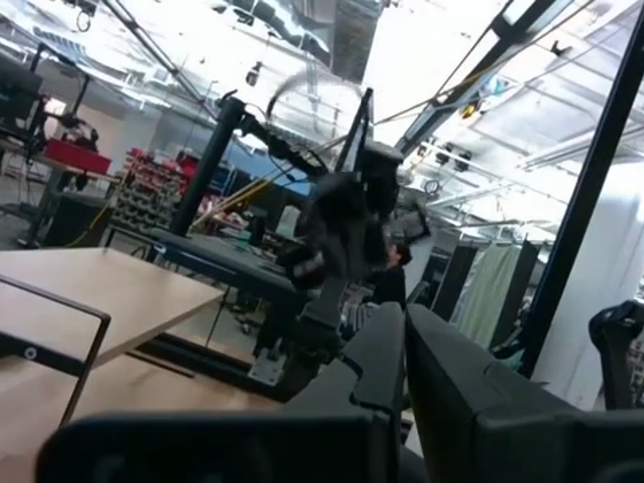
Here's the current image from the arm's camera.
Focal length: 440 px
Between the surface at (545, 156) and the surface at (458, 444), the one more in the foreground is the surface at (458, 444).
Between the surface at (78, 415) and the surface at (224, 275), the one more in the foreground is the surface at (78, 415).
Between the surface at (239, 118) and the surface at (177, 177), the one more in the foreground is the surface at (239, 118).
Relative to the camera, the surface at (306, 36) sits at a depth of 3.850 meters.
